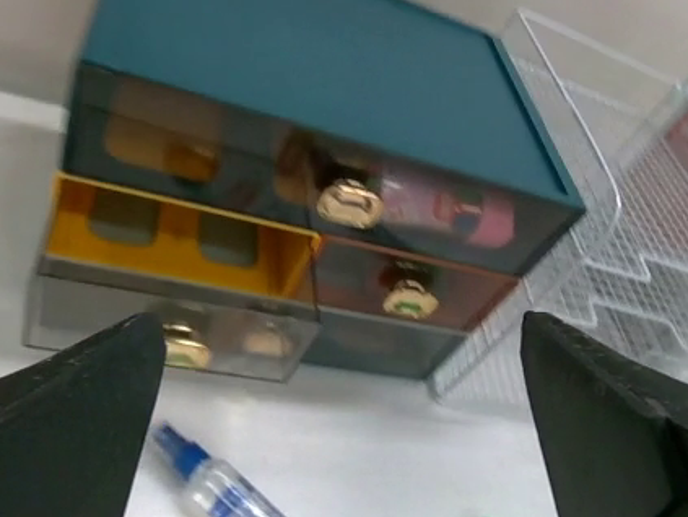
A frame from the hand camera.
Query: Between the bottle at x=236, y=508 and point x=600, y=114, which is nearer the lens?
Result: bottle at x=236, y=508
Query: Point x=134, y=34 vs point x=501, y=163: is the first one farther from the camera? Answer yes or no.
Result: no
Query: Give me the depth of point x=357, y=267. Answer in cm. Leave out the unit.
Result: 44.5
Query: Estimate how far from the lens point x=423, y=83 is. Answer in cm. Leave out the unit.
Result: 45.3
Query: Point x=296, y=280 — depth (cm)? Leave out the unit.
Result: 44.8
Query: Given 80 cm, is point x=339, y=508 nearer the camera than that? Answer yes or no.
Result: yes
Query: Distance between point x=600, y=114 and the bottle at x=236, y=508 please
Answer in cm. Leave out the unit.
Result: 55.7
